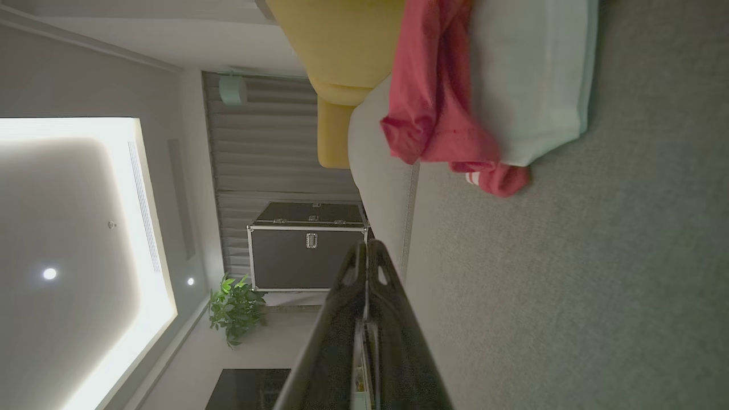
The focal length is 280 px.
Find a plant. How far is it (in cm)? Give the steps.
Position in the image: (236, 302)
Edges: (218, 291), (253, 326)
Apparent span = √((253 - 218)² + (326 - 291)²) = 49 px
True span ≈ 62.4 cm
Distance = focal length · true span / apparent span = 280 · 62.4 / 49 = 356.6 cm
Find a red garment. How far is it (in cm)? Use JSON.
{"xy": [434, 132], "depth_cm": 17.2}
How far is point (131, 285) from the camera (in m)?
2.602
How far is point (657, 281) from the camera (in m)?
0.098
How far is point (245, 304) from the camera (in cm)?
330.9
